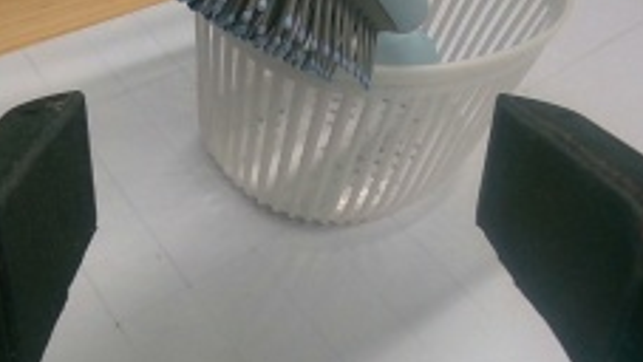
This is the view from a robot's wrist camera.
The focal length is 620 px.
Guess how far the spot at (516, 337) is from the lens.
Roughly 24.7 cm.

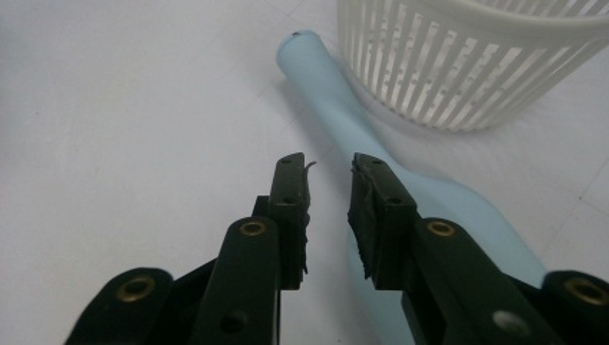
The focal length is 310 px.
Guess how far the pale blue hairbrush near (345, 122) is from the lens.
Roughly 16.0 cm.

